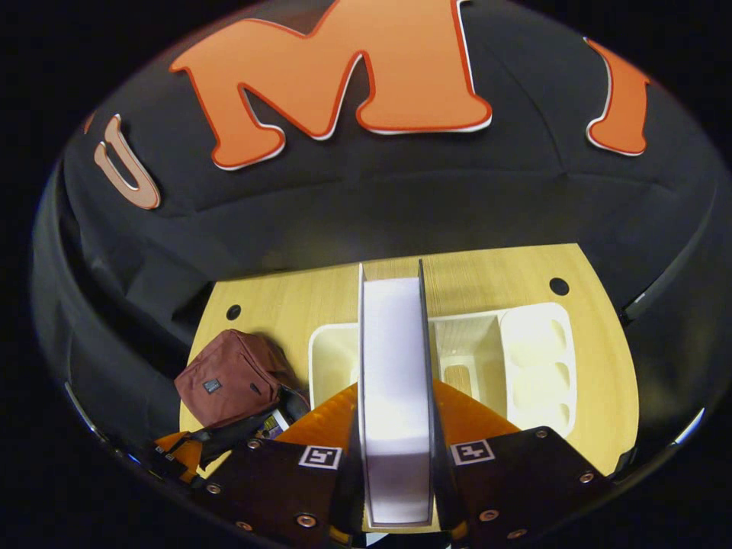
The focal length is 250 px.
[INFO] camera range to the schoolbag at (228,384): 36.8 centimetres
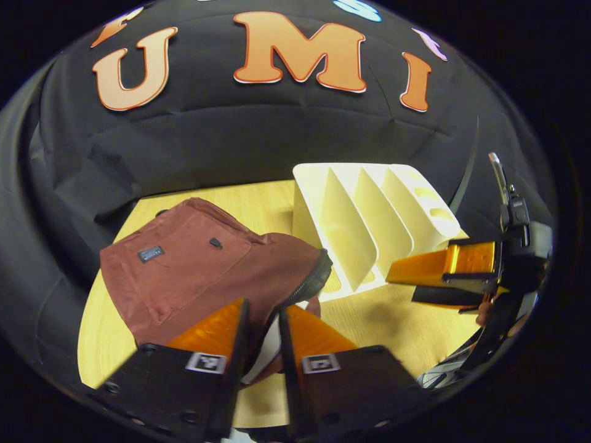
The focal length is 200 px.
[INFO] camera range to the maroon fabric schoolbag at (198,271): 31.5 centimetres
